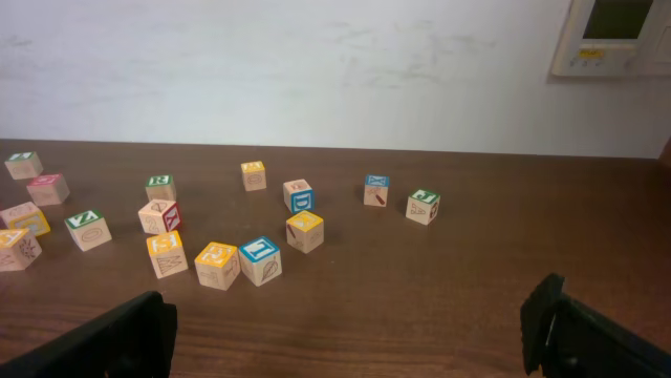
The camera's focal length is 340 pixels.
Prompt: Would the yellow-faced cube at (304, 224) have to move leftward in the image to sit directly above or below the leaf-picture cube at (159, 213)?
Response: Yes

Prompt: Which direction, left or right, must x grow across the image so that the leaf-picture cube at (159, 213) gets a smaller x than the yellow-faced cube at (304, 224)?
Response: Right

